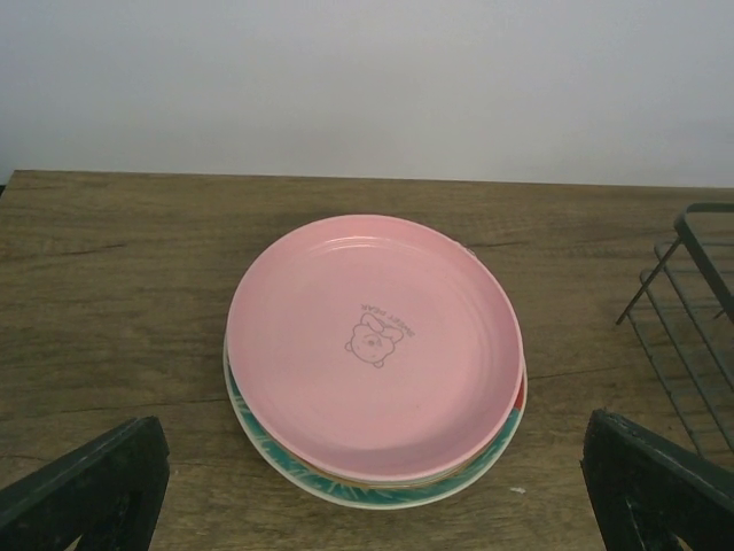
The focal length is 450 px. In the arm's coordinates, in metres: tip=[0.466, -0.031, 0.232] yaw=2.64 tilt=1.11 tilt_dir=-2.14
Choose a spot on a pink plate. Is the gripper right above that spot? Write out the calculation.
Pink plate: pixel (375, 343)
Spot straight below the gripper: below the image
Gap right in the image ≈ 0.025 m
Gap up in the image ≈ 0.130 m
Image right, in the arm's axes = (cos(yaw), sin(yaw)) = (cos(2.64), sin(2.64)) = (-0.877, 0.481)
Image up, in the arm's axes = (-sin(yaw), cos(yaw)) = (-0.481, -0.877)
Move = gap right × image right + gap up × image up = 0.025 × (-0.877, 0.481) + 0.130 × (-0.481, -0.877) = (-0.084, -0.102) m
Target = tip + move = (0.466, -0.031) + (-0.084, -0.102) = (0.382, -0.133) m
Length of the move = √((-0.084)² + (-0.102)²) = 0.132 m
Lined up (within 0.02 m)? 0.132 ≥ 0.02, so no
